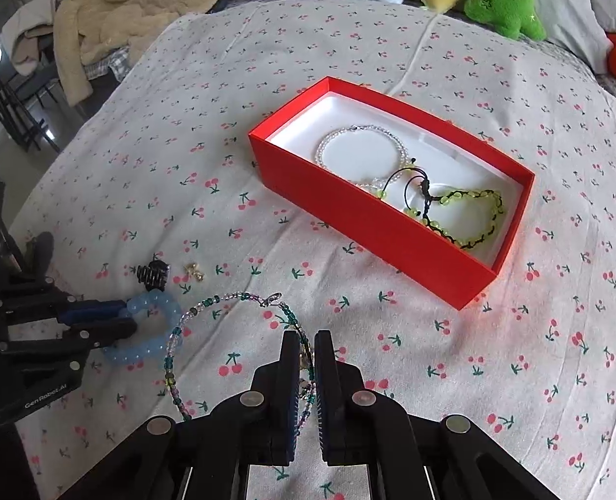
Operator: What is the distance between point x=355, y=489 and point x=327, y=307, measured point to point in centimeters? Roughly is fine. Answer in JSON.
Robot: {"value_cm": 11}
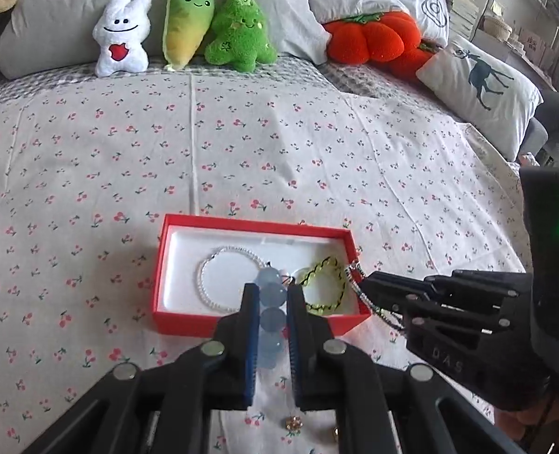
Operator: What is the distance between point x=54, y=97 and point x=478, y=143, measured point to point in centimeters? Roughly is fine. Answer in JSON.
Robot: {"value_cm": 87}
